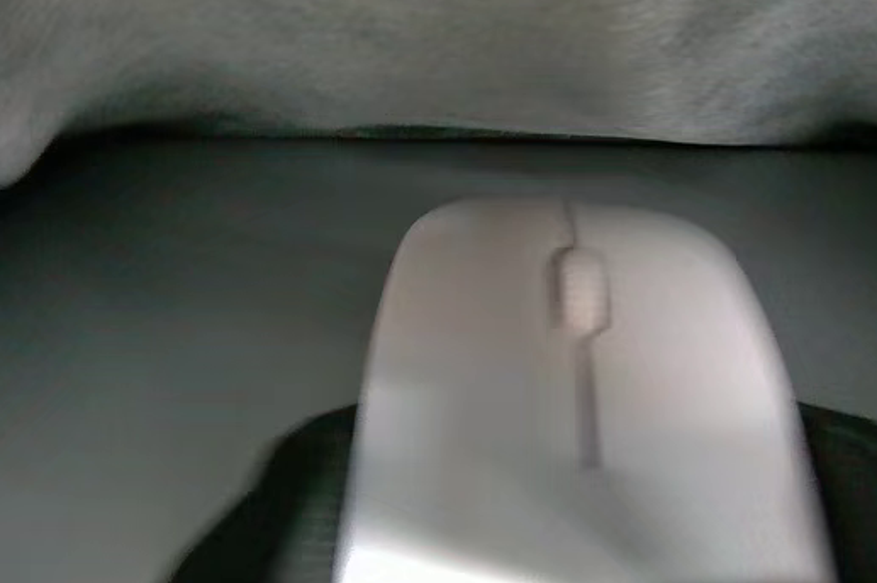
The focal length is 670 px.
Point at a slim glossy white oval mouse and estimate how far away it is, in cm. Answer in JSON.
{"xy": [584, 571], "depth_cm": 6.9}
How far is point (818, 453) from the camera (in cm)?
7.9
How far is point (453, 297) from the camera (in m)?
0.090
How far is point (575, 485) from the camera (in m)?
0.074
